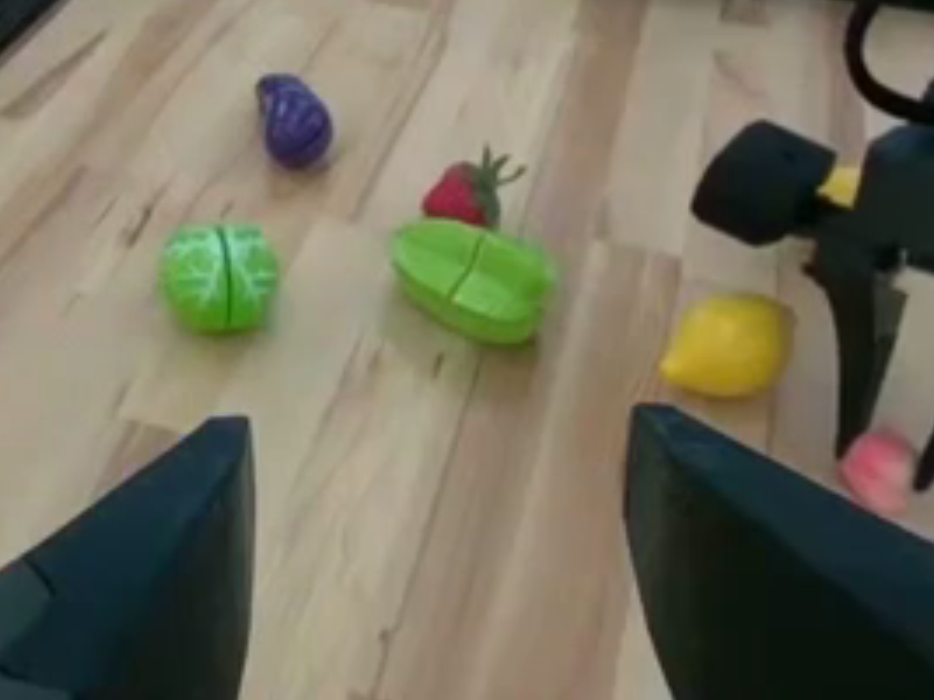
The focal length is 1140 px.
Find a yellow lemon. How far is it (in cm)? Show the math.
Position in the image: (732, 334)
Edges: (673, 346), (788, 346)
Size in the image = 788 - 673 = 115 px
Physical size: about 4.6 cm
Depth = focal length * physical size / size in the image = 1140 * 4.6 / 115 = 45.6 cm
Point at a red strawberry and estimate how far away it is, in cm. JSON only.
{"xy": [463, 197], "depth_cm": 54.1}
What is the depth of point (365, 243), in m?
0.547
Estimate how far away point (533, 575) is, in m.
0.412
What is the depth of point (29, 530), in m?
0.423
